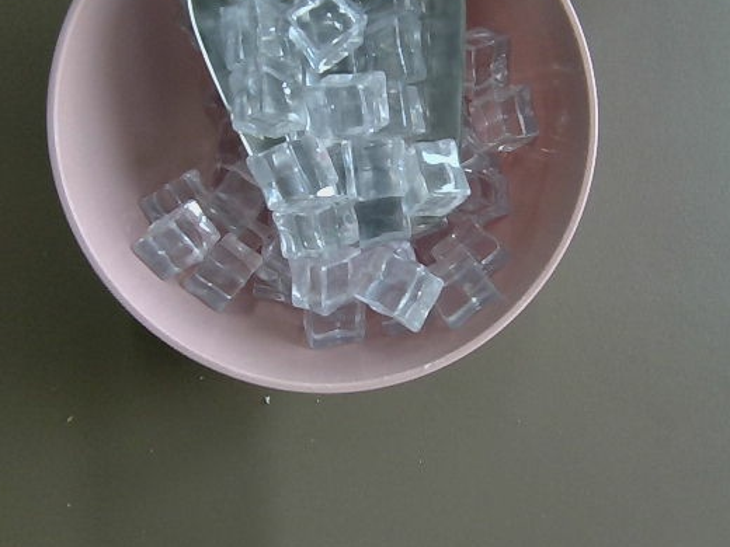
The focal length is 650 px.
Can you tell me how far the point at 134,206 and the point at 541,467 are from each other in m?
0.237

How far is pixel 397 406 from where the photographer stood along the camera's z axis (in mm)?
337

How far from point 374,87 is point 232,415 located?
0.187 m

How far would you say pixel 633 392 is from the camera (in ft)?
1.112

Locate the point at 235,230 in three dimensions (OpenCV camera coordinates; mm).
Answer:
(-55, -18, 276)

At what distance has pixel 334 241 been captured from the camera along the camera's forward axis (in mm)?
250

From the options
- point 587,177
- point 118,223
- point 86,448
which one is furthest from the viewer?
point 86,448

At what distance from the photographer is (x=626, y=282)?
1.105 ft

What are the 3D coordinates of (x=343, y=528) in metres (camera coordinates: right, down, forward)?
(-0.011, 0.130, 0.338)

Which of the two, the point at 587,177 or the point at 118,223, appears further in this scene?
the point at 118,223

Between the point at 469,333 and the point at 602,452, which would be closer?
the point at 469,333

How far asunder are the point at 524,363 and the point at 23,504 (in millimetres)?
263

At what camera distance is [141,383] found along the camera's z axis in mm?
334

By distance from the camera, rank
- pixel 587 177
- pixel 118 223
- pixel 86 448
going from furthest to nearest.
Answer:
1. pixel 86 448
2. pixel 118 223
3. pixel 587 177

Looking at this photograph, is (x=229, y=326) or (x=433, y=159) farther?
(x=229, y=326)

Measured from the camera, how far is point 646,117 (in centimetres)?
33.4

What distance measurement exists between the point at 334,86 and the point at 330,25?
21 mm

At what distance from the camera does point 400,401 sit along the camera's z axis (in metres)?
0.337

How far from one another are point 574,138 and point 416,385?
5.97 inches

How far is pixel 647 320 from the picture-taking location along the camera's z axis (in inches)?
13.30

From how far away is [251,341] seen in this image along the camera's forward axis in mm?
267

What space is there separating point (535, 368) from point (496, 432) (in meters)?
0.039

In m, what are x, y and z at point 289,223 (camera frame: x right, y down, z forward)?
(-0.028, -0.019, 0.247)
